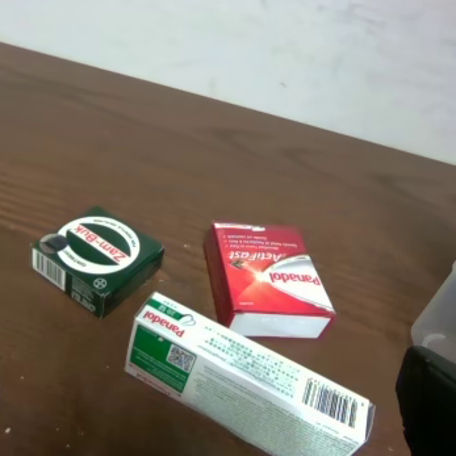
How far do the fingertips need to slide left or right to match up with the red box at (268, 279)?
Answer:
5.6 cm to the right.
Robot: what's my move to the long white-and-green box at (249, 372) in my own frame, on all axes?
Answer:
3.1 cm to the right / 8.4 cm down / 8.2 cm forward.
Right or left: which way to slide the gripper toward the green square box at (97, 260)?
Answer:
Left.
Distance from the jaw tips to the red box at (268, 279) along the approach axis?
Answer:
About 17.2 cm.
